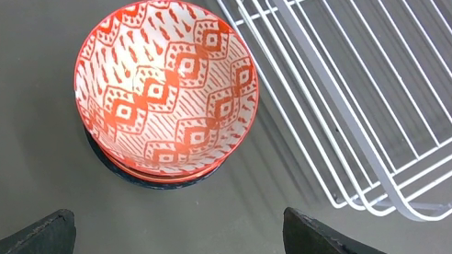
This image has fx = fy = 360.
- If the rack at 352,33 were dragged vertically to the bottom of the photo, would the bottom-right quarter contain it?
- Yes
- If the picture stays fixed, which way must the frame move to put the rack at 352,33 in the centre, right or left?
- Right
